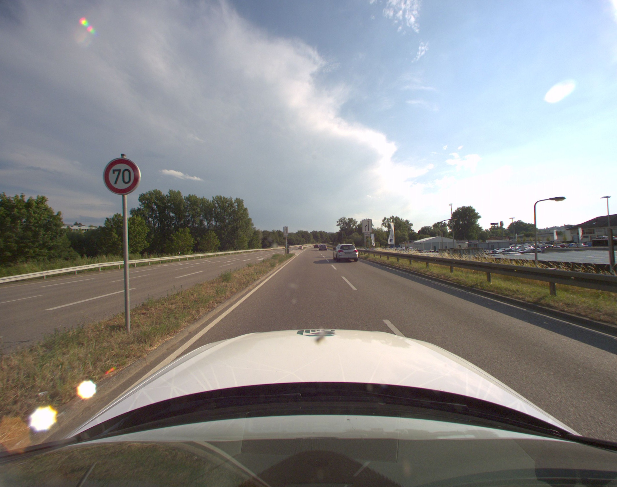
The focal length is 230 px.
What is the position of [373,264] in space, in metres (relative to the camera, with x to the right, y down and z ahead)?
(4.37, 1.58, 16.50)

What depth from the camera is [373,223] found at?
28.6 meters

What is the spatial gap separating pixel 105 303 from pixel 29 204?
111 feet

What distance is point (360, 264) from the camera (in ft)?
54.7

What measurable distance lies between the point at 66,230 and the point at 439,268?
135 feet

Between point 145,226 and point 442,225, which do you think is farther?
point 145,226

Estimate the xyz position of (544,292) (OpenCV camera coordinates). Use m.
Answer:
(5.88, 1.26, 5.85)

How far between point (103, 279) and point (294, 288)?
14.5 meters

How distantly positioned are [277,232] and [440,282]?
73.8 ft

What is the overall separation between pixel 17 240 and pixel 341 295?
3634 cm

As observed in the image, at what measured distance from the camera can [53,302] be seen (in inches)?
293

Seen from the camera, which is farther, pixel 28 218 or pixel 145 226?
pixel 145 226

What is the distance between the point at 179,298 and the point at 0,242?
33542 mm

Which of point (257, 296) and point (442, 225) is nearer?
point (257, 296)

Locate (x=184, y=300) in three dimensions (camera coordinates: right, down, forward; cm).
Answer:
(-306, 138, 551)

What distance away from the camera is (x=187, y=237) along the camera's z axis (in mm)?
56387

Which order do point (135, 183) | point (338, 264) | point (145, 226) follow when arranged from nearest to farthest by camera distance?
point (135, 183)
point (338, 264)
point (145, 226)

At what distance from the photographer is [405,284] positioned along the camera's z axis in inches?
327

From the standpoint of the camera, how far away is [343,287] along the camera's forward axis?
8.12m

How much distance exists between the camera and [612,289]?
165 inches

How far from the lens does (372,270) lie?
13007mm

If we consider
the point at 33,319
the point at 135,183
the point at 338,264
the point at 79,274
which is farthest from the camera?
the point at 79,274

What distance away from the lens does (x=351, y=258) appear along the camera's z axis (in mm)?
17933
